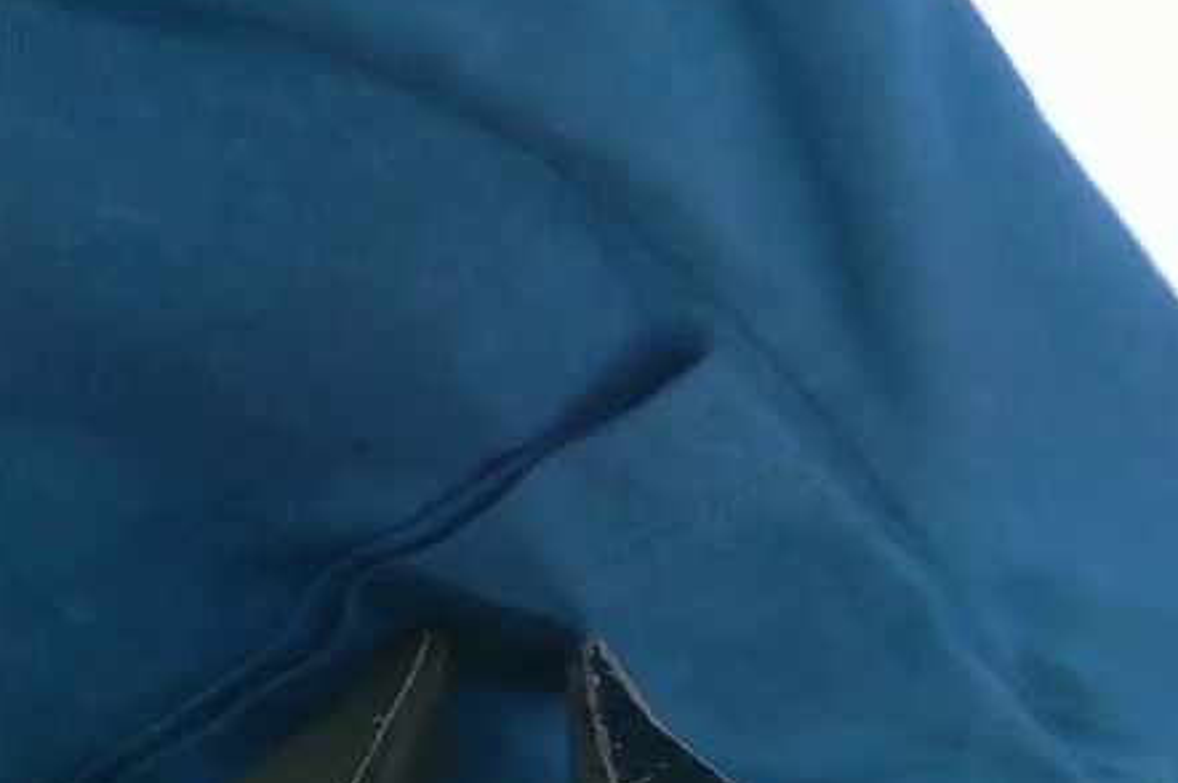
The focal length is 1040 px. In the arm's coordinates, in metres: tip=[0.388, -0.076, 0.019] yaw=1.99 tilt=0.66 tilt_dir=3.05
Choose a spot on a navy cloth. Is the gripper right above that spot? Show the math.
Navy cloth: pixel (251, 259)
Going straight down, the gripper lands at: (496, 650)
Gap right in the image ~ -0.030 m
Gap up in the image ~ 0.056 m
Image right, in the arm's axes = (cos(yaw), sin(yaw)) = (cos(1.99), sin(1.99)) = (-0.407, 0.913)
Image up, in the arm's axes = (-sin(yaw), cos(yaw)) = (-0.913, -0.407)
Move = gap right * image right + gap up * image up = -0.030 * (-0.407, 0.913) + 0.056 * (-0.913, -0.407) = (-0.039, -0.050) m
Goal = tip + move = (0.388, -0.076) + (-0.039, -0.050) = (0.349, -0.126) m
Distance to move = sqrt((-0.039)**2 + (-0.050)**2) = 0.063 m
Lined up (within 0.02 m)? 0.063 >= 0.02, so no
